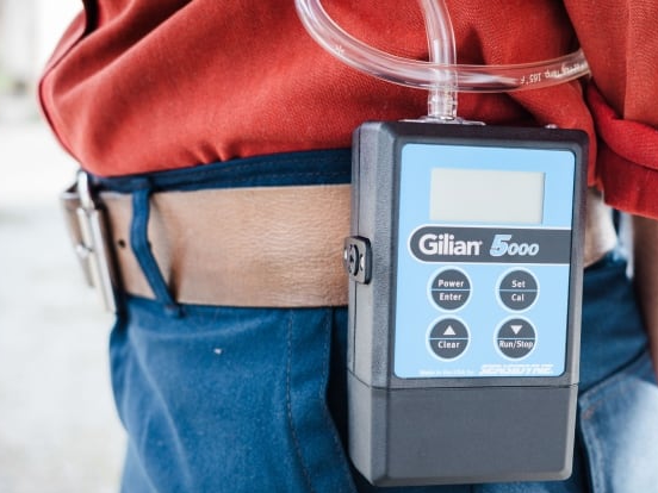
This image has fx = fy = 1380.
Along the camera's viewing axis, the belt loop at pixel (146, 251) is 0.549 m out.
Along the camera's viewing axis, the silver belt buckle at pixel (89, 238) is 0.590 m out.
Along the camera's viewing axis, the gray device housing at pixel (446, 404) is 0.494 m out.
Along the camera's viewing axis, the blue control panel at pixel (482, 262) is 0.495 m out.
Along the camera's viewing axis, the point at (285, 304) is 0.523 m out.
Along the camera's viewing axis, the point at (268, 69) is 0.517 m out.
